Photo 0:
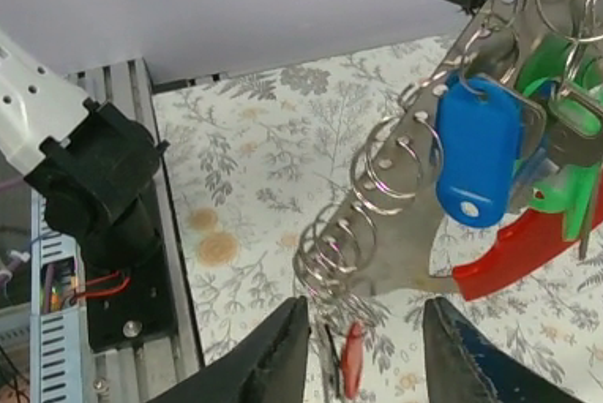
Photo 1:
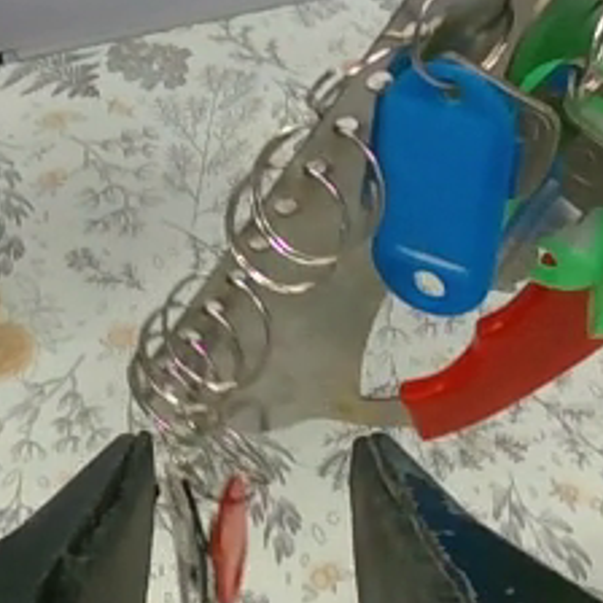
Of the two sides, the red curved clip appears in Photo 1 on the right.
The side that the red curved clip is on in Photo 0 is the right.
